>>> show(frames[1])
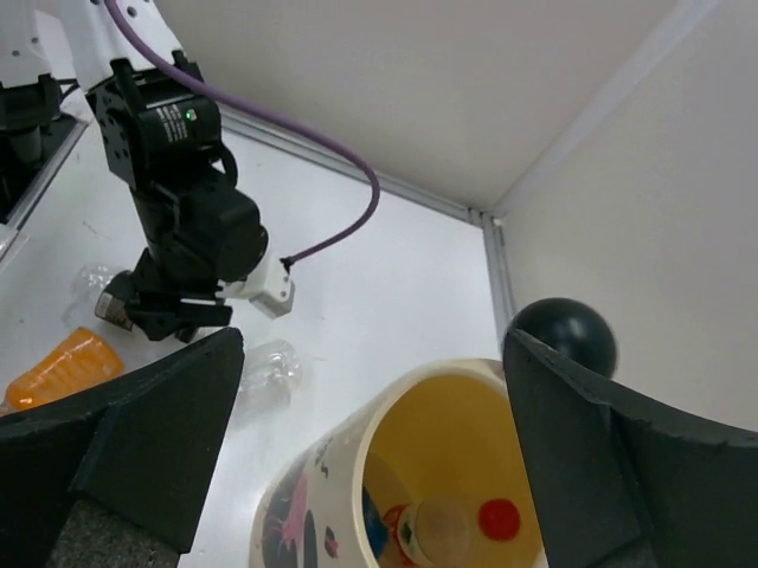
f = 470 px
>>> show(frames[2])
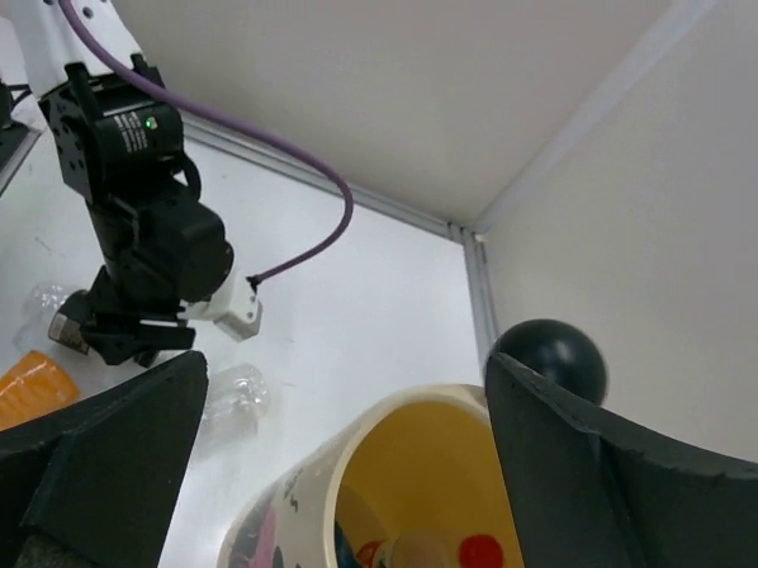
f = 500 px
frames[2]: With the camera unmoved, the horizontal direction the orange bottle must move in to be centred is right.
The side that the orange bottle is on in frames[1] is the left.
